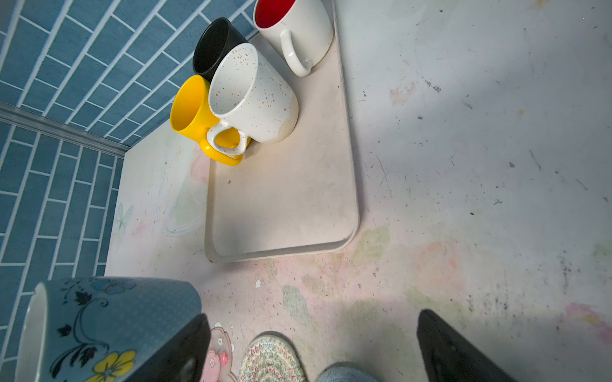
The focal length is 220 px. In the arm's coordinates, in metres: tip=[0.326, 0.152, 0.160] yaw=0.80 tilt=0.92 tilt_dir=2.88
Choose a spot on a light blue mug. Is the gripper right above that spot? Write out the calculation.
Light blue mug: pixel (98, 324)
Where the gripper would land: (388, 293)
Gap right in the image ≈ -0.147 m
Gap up in the image ≈ -0.011 m
Image right, in the arm's axes = (cos(yaw), sin(yaw)) = (cos(0.80), sin(0.80)) = (0.697, 0.717)
Image up, in the arm's axes = (-sin(yaw), cos(yaw)) = (-0.717, 0.697)
Move = gap right × image right + gap up × image up = -0.147 × (0.697, 0.717) + (-0.011) × (-0.717, 0.697) = (-0.095, -0.113) m
Target = tip + move = (0.326, 0.152) + (-0.095, -0.113) = (0.231, 0.039) m
Length of the move = √((-0.095)² + (-0.113)²) = 0.148 m
Lined up (within 0.02 m)? 0.148 ≥ 0.02, so no
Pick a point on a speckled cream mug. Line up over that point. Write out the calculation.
Speckled cream mug: pixel (251, 97)
Where the gripper would land: (388, 293)
Gap right in the image ≈ -0.106 m
Gap up in the image ≈ 0.195 m
Image right, in the arm's axes = (cos(yaw), sin(yaw)) = (cos(0.80), sin(0.80)) = (0.697, 0.717)
Image up, in the arm's axes = (-sin(yaw), cos(yaw)) = (-0.717, 0.697)
Move = gap right × image right + gap up × image up = -0.106 × (0.697, 0.717) + 0.195 × (-0.717, 0.697) = (-0.214, 0.060) m
Target = tip + move = (0.326, 0.152) + (-0.214, 0.060) = (0.112, 0.212) m
Length of the move = √((-0.214)² + 0.060²) = 0.222 m
Lined up already (within 0.02 m)? 0.222 ≥ 0.02, so no
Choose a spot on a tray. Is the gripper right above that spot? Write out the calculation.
Tray: pixel (281, 203)
Where the gripper would land: (388, 293)
Gap right in the image ≈ -0.132 m
Gap up in the image ≈ 0.104 m
Image right, in the arm's axes = (cos(yaw), sin(yaw)) = (cos(0.80), sin(0.80)) = (0.697, 0.717)
Image up, in the arm's axes = (-sin(yaw), cos(yaw)) = (-0.717, 0.697)
Move = gap right × image right + gap up × image up = -0.132 × (0.697, 0.717) + 0.104 × (-0.717, 0.697) = (-0.167, -0.022) m
Target = tip + move = (0.326, 0.152) + (-0.167, -0.022) = (0.159, 0.130) m
Length of the move = √((-0.167)² + (-0.022)²) = 0.168 m
Lined up (within 0.02 m)? 0.168 ≥ 0.02, so no
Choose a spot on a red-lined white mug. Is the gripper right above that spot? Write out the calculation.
Red-lined white mug: pixel (294, 24)
Where the gripper would land: (388, 293)
Gap right in the image ≈ -0.062 m
Gap up in the image ≈ 0.289 m
Image right, in the arm's axes = (cos(yaw), sin(yaw)) = (cos(0.80), sin(0.80)) = (0.697, 0.717)
Image up, in the arm's axes = (-sin(yaw), cos(yaw)) = (-0.717, 0.697)
Move = gap right × image right + gap up × image up = -0.062 × (0.697, 0.717) + 0.289 × (-0.717, 0.697) = (-0.250, 0.157) m
Target = tip + move = (0.326, 0.152) + (-0.250, 0.157) = (0.076, 0.309) m
Length of the move = √((-0.250)² + 0.157²) = 0.295 m
Lined up (within 0.02 m)? 0.295 ≥ 0.02, so no
